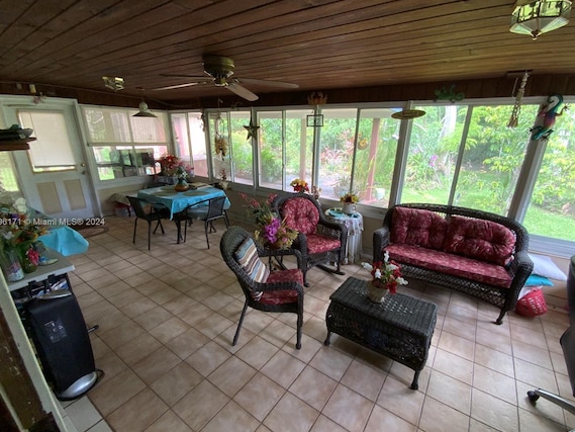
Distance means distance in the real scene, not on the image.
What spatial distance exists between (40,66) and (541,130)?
5.14 meters

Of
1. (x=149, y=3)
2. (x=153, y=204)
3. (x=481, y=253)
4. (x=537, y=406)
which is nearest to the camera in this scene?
(x=149, y=3)

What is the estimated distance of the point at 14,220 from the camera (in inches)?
71.1

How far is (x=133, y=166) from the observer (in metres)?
5.80

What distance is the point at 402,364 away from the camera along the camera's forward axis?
190 cm

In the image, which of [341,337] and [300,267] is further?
[300,267]

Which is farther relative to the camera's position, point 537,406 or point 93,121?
point 93,121

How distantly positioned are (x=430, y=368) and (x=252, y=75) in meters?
3.21

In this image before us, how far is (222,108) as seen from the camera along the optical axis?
5.11 m

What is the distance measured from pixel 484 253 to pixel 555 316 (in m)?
0.91

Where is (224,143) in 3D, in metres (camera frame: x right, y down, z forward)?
(-1.22, -1.43, 5.35)

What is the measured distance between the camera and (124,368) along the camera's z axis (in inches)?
78.9

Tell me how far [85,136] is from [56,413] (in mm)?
5724

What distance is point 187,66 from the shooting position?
262 cm

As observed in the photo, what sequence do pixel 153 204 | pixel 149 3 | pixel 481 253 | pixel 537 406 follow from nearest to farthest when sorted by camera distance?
pixel 149 3 < pixel 537 406 < pixel 481 253 < pixel 153 204

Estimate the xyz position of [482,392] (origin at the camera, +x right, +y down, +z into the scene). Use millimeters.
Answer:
(1377, 1238, 1768)

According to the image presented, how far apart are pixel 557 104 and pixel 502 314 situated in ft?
6.69

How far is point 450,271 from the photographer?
2.60 metres

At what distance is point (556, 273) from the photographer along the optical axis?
2428 millimetres

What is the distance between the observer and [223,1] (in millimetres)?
1244

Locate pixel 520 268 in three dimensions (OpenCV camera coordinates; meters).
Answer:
(2.11, 0.47, 2.27)

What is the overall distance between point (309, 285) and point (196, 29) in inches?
99.4

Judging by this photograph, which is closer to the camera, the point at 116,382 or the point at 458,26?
the point at 458,26
